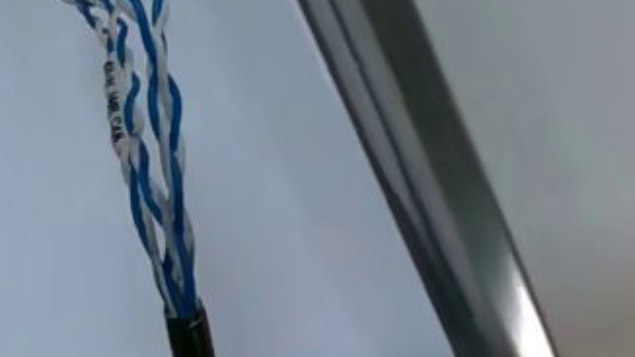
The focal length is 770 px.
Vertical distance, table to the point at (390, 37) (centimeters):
3.1
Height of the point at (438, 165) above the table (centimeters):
3.0
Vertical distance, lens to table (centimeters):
22.0
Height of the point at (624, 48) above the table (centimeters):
0.0
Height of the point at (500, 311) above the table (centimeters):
3.1
